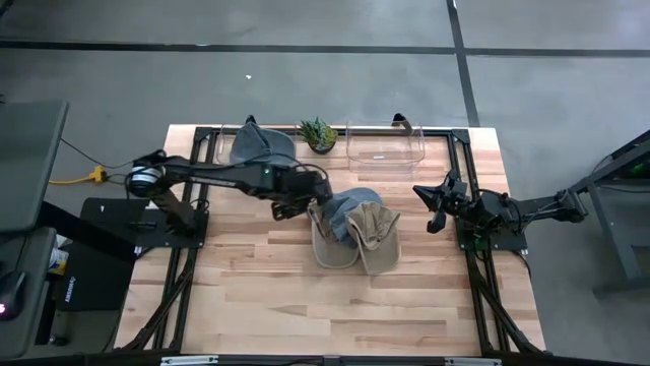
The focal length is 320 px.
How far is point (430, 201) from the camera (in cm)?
89.4
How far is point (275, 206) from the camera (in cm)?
89.6
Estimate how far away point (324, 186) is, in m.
0.846
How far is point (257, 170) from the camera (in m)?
0.718
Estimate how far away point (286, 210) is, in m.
0.892
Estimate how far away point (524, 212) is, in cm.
85.6
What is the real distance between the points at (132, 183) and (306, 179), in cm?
36.0
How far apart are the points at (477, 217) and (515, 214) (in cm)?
10.3
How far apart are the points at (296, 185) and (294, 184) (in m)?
0.007
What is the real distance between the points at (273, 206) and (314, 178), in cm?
20.2
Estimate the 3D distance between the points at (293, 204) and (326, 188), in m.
0.096
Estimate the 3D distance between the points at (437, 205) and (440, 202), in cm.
1.8
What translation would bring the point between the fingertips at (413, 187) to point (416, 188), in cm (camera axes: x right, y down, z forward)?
0.6, 0.3, -0.9
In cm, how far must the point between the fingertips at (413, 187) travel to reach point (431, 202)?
6.2
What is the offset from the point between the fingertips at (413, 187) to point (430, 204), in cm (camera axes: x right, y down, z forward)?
4.3, 4.8, -0.8
